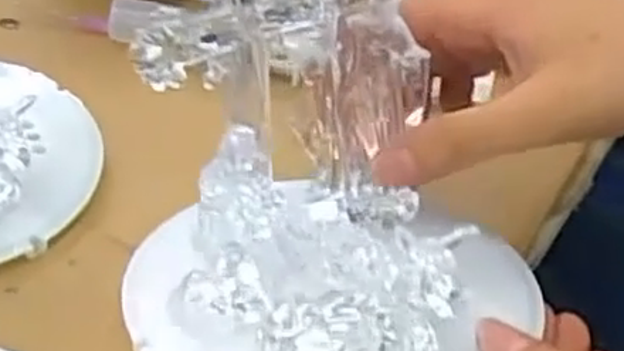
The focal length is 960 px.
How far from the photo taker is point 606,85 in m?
0.309

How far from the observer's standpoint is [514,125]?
0.314 metres

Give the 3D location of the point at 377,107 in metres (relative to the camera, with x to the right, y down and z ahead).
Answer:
(0.022, -0.023, 0.334)

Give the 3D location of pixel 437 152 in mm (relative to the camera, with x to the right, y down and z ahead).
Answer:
(40, -7, 319)

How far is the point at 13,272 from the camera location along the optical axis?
31.9 cm

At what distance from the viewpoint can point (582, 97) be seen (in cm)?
31.0

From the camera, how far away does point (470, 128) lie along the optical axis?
316 mm

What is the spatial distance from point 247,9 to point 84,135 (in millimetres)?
106

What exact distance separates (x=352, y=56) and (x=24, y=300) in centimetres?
13.5

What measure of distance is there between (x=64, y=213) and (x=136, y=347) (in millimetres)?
73

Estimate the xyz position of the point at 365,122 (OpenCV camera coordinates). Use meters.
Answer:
(0.018, -0.018, 0.335)

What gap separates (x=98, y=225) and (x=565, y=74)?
0.167 m

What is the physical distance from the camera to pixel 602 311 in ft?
3.869

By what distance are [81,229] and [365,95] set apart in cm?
11.1

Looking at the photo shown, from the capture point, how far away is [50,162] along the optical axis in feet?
1.172

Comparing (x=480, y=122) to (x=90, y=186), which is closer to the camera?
(x=480, y=122)

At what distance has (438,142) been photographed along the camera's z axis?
1.045ft

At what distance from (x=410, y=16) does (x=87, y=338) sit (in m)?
0.148

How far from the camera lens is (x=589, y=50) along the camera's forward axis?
0.310 metres
